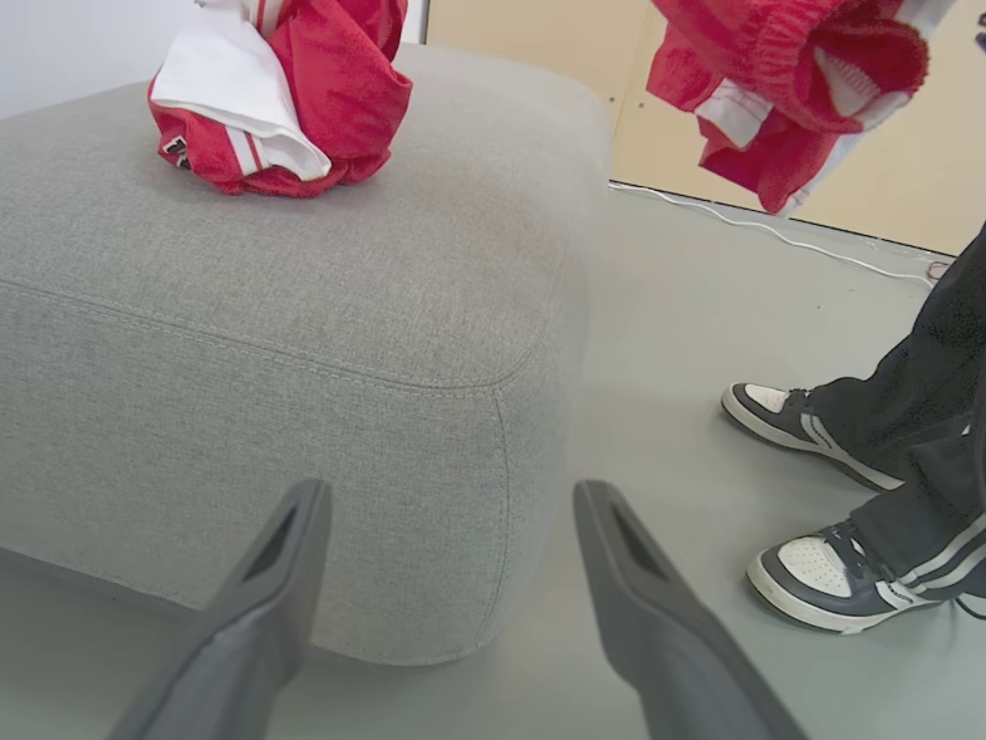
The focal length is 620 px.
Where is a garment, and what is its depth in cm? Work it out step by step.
Location: (278, 94)
Opposite edges: (150, 87), (410, 87)
Apparent span = 410 - 150 = 260 px
Physical span: about 15.3 cm
Distance from the camera = focal length * physical span / apparent span = 620 * 15.3 / 260 = 36.5 cm
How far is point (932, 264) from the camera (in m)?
1.615
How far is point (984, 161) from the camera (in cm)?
148.9
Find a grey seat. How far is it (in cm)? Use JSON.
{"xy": [104, 346], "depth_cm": 32.8}
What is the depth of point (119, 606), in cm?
54.0
